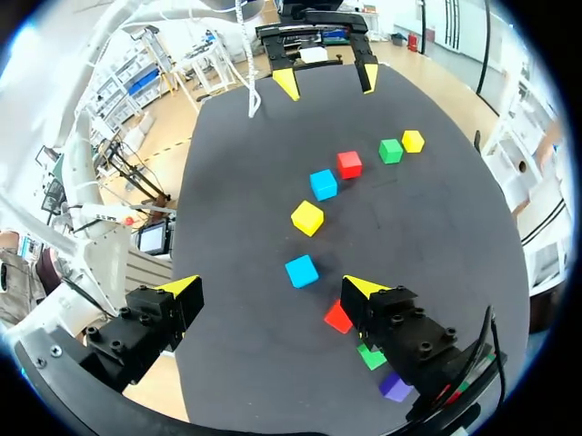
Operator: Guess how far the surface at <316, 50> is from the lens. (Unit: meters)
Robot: 1.694 m
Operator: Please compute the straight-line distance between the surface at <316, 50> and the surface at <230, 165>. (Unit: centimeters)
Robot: 236.5 cm
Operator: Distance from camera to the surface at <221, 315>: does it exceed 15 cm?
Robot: yes
